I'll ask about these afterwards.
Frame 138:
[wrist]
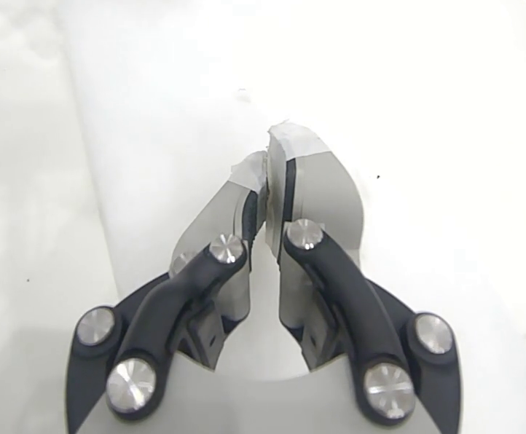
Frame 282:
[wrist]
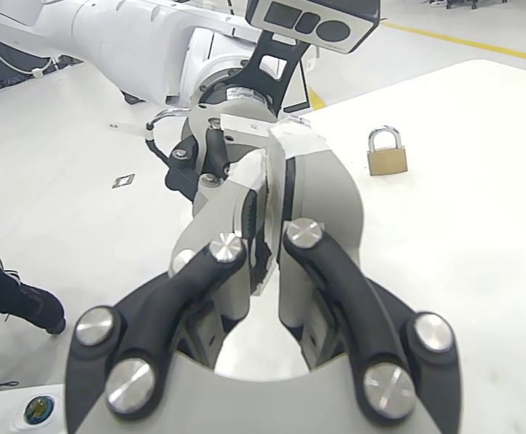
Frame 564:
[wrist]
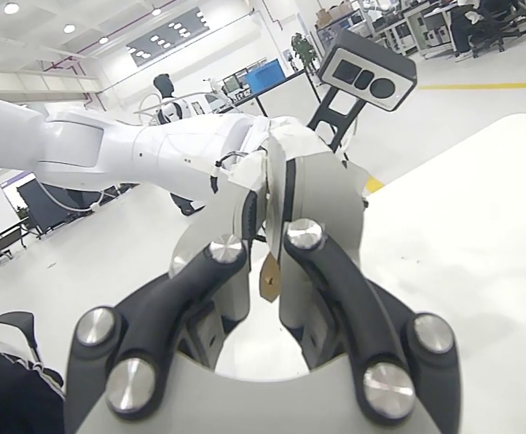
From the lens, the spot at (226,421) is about 7 cm away.
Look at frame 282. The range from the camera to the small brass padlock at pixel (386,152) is 42 cm.
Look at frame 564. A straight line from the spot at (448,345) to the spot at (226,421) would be 4 cm long.
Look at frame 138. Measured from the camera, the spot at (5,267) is 15 cm away.
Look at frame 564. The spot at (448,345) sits 7 cm from the camera.
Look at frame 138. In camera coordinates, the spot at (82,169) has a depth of 17 cm.
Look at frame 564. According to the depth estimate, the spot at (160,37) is 620 cm from the camera.
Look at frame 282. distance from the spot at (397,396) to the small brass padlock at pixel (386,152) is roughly 39 cm
